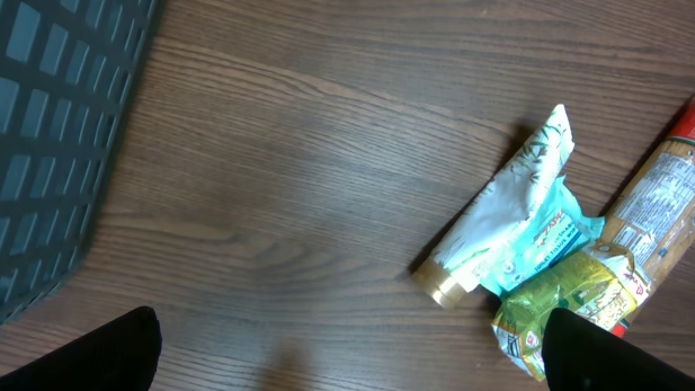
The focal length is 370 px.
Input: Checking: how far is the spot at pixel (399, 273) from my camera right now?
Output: That's 36.4 cm.
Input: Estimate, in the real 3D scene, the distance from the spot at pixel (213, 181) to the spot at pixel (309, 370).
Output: I'd say 20.7 cm.
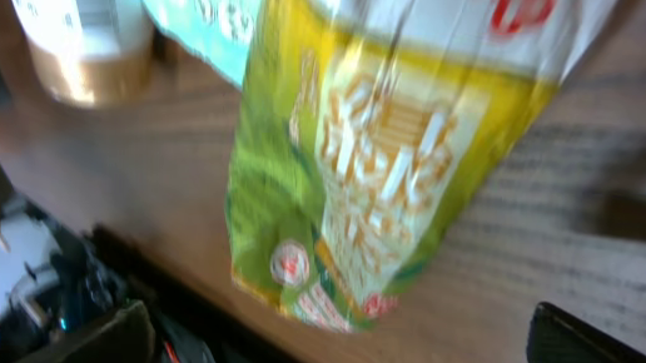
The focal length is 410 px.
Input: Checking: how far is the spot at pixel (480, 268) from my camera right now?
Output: That's 13.2 cm.
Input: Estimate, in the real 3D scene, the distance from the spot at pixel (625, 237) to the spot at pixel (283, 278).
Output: I'd say 9.4 cm.
